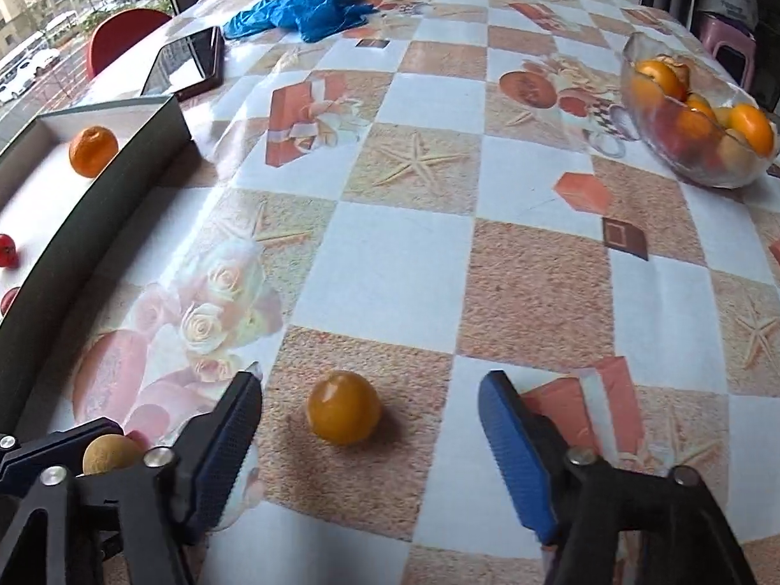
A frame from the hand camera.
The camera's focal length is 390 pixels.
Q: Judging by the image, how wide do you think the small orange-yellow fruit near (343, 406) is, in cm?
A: ~2.3 cm
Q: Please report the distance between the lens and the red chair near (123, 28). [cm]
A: ~71.0 cm
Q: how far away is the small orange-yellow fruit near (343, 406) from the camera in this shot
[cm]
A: ~10.9 cm
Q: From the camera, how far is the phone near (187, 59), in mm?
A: ~305 mm
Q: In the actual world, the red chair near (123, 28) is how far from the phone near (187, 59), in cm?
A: ~75.0 cm
